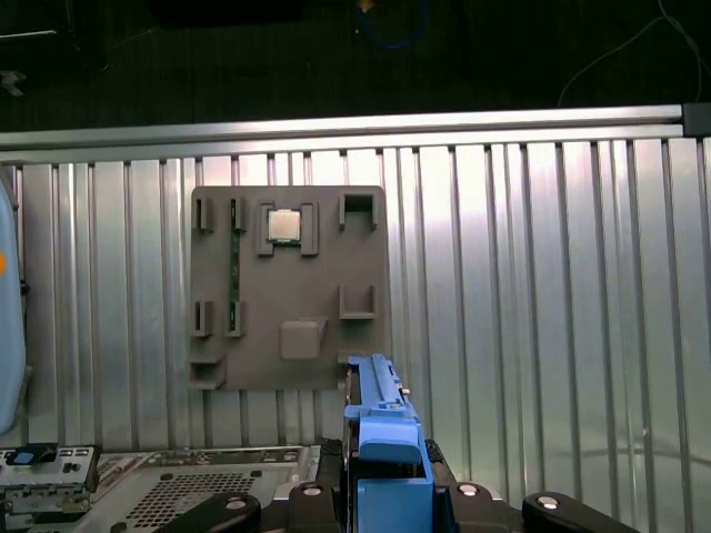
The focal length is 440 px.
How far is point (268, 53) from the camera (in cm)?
131.5
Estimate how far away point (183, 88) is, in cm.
130.9
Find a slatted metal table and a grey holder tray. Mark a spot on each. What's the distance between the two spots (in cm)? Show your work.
Slatted metal table: pixel (533, 279), depth: about 47.7 cm
Grey holder tray: pixel (290, 289), depth: about 46.5 cm
Offset in the image plane: about 26.3 cm
Depth offset = 47.7 - 46.5 = 1.2 cm
Straight-line distance = sqrt(offset in the image plane^2 + depth offset^2) = sqrt(26.3^2 + 1.2^2) = 26.3 cm
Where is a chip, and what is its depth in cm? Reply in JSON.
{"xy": [286, 225], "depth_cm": 45.6}
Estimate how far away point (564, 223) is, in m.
0.48
